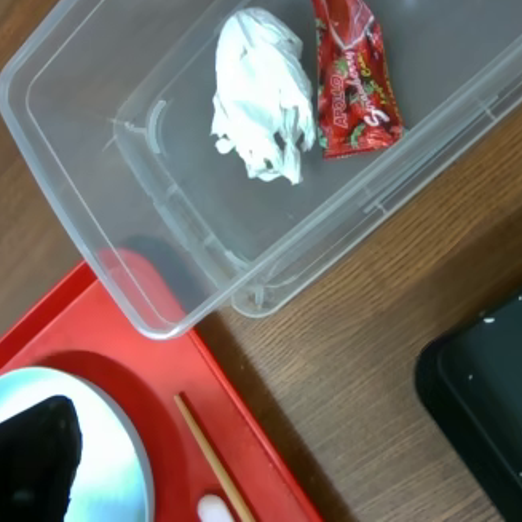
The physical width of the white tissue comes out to 6.0 cm.
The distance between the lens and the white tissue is 31.8 cm.
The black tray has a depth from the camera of 30.6 cm.
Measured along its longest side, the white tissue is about 10.0 cm.
